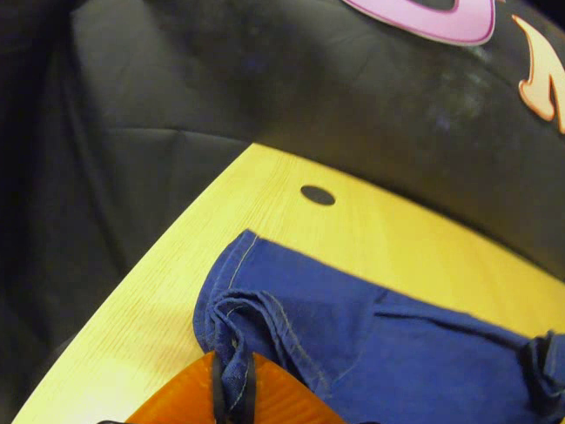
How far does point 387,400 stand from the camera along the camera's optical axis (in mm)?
150

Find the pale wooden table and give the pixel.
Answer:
(136, 345)

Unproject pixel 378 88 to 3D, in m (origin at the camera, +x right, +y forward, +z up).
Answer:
(0.156, 0.384, 0.223)

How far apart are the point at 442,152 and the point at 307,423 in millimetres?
482

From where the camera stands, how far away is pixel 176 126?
0.467 meters

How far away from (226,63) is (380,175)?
341 mm

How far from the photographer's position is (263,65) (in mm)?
397

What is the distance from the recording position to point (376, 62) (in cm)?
35.9

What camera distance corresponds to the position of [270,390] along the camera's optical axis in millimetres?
91

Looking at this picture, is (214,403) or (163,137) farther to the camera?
(163,137)

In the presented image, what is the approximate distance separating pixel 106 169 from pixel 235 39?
389 mm

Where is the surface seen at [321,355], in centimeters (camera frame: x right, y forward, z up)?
(3.1, 17.1, -11.3)

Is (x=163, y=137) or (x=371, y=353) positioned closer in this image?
(x=371, y=353)

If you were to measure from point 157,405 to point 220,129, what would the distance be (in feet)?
1.566

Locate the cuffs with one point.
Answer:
[232, 361]

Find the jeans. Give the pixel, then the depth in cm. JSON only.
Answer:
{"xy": [380, 353], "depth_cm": 18.8}

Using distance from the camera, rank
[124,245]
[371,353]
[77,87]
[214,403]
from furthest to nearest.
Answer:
[124,245], [77,87], [371,353], [214,403]

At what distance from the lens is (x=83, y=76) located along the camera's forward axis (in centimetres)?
37.2

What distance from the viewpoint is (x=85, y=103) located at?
407 millimetres

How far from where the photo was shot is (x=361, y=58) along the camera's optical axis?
36.1 cm
